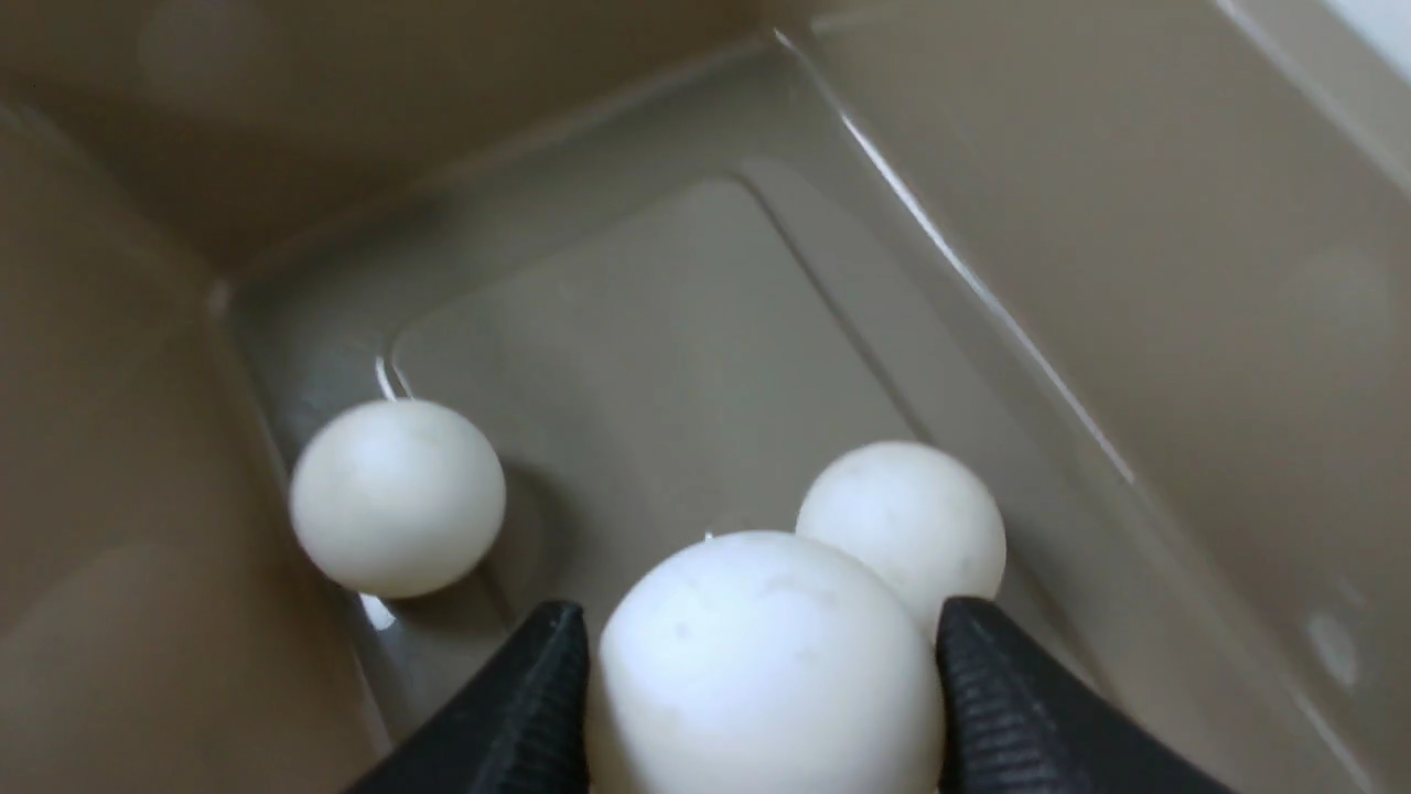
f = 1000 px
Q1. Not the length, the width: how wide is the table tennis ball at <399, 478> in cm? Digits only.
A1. 3.9

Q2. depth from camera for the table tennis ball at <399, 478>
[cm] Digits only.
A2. 18.5

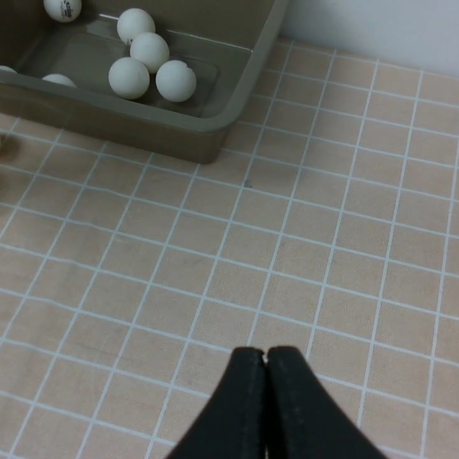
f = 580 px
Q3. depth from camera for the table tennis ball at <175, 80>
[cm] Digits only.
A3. 56.7

